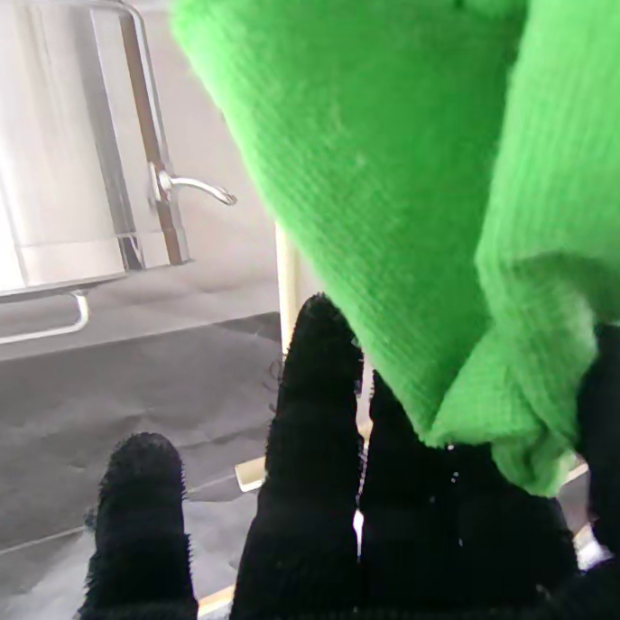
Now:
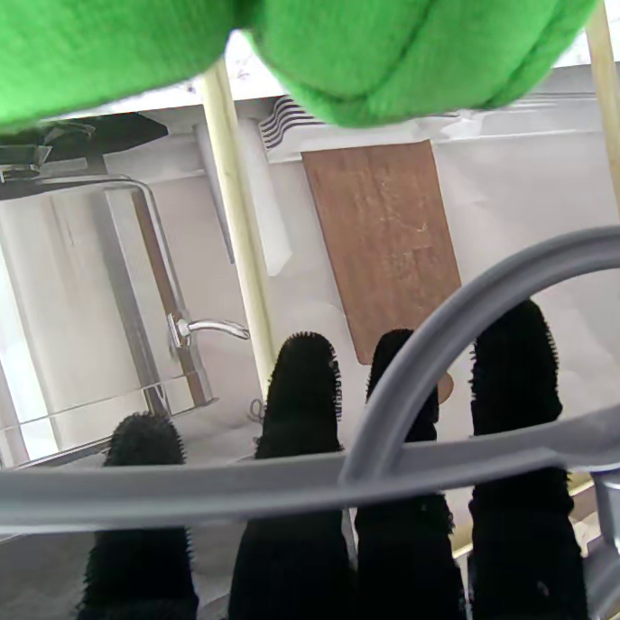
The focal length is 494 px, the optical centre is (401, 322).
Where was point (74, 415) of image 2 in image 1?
[42, 252]
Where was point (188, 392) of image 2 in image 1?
[164, 248]
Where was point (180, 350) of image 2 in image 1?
[160, 204]
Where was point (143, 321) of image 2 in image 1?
[122, 165]
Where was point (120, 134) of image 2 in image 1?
out of view
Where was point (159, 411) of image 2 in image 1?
[132, 263]
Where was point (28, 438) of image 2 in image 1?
out of view
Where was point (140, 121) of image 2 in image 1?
out of view
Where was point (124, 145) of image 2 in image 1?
out of view
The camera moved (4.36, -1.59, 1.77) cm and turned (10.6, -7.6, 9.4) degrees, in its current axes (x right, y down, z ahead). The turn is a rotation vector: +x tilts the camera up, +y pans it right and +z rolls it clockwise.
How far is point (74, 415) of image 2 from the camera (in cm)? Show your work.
In image 1: (42, 252)
Lens distortion: small
Without the rotation = (42, 252) rotated by (-10.6, 7.6, -9.4) degrees = (134, 395)
Shift in x = 134 − 74 = 60 px
Pixels from centre = 134 − 401 = -267 px
Depth = (focal length × move right − pixels from centre × move ahead) / shift = (494 × 4.36 − (-267) × 1.77) / 60 = (2153.84 − (-472.59)) / 60 = 2626.43 / 60 = 43.8 cm
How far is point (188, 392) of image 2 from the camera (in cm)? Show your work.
In image 1: (164, 248)
Lens distortion: small
Without the rotation = (164, 248) rotated by (-10.6, 7.6, -9.4) degrees = (240, 373)
Shift in x = 240 − 188 = 52 px
Pixels from centre = 240 − 401 = -161 px
Depth = (focal length × move right − pixels from centre × move ahead) / shift = (494 × 4.36 − (-161) × 1.77) / 52 = (2153.84 − (-284.97)) / 52 = 2438.81 / 52 = 46.9 cm
